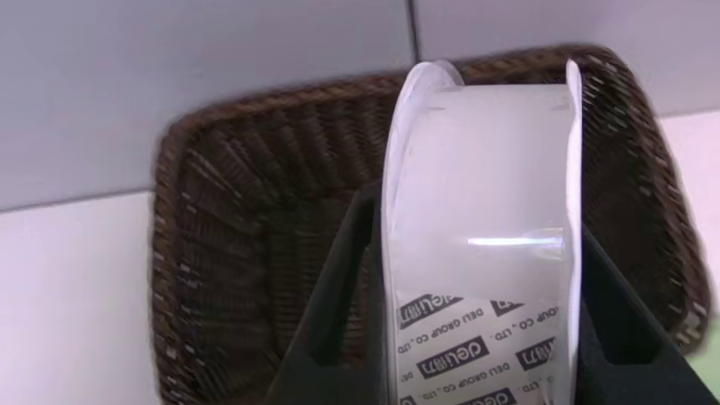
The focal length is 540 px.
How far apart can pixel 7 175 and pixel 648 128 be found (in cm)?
45.0

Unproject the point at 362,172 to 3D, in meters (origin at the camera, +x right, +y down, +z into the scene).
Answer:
(0.003, -0.022, 0.401)

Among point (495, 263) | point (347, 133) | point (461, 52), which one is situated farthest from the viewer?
point (347, 133)

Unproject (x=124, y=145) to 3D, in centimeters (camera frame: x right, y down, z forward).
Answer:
(-16.6, -4.0, 40.0)

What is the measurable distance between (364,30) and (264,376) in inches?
8.62

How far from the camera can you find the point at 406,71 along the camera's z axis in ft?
1.12

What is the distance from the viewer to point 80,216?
46.5cm

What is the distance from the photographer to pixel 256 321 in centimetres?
37.5

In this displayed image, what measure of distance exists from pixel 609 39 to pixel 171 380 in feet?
1.06

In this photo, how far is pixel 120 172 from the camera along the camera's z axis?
0.43 m

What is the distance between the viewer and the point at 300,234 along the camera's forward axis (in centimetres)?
40.8

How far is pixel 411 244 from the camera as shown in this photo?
124 mm

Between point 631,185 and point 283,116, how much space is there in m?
0.22

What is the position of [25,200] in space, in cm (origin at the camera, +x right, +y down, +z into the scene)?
(-27.1, -0.1, 46.4)

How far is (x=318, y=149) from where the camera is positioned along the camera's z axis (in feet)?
1.24

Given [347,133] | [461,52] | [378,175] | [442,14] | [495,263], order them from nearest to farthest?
[495,263]
[442,14]
[461,52]
[347,133]
[378,175]

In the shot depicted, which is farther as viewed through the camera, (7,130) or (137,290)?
(137,290)

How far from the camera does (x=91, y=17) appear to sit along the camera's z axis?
292mm

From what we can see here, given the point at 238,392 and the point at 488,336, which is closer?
the point at 488,336

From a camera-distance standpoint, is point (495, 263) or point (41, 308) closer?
point (495, 263)

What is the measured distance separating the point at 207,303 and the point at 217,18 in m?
0.16

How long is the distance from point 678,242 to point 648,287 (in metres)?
0.04

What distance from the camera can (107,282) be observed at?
0.44 meters
